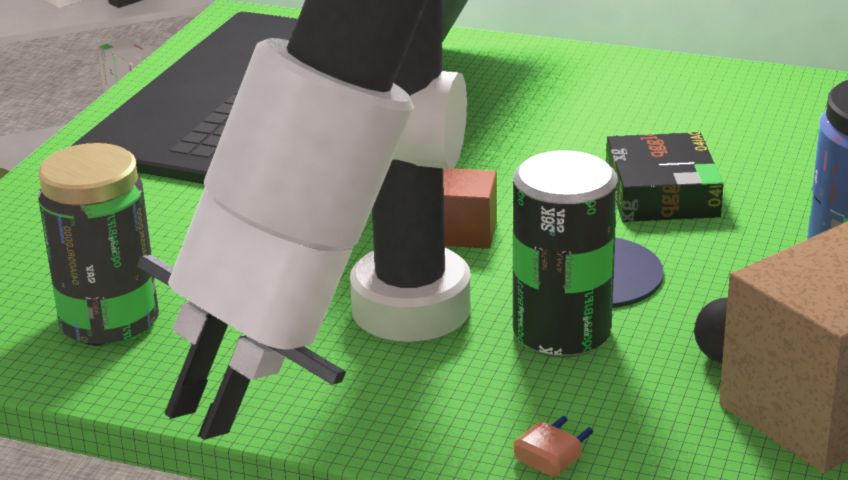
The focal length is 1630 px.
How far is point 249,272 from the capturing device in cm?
69.5

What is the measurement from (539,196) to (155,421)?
0.277 metres

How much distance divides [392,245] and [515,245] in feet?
0.268

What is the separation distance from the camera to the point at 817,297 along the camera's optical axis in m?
0.944

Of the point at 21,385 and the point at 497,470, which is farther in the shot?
the point at 21,385

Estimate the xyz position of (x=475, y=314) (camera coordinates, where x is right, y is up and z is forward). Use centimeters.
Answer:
(3.5, -5.1, 111.6)

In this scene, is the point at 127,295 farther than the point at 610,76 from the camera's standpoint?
No

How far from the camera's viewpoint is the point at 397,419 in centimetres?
101.4

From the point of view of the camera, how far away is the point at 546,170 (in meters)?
1.034

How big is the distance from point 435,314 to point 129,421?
0.688 ft

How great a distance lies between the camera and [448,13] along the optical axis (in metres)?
1.397

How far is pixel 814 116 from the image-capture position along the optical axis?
1.366 meters

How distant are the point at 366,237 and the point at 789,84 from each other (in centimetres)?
43.9

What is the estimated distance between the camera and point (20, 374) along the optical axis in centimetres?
106.7

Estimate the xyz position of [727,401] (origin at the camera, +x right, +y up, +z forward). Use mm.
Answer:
(188, -100, 1010)

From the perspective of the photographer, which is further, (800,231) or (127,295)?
(800,231)

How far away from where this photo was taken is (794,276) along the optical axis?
96.5 cm

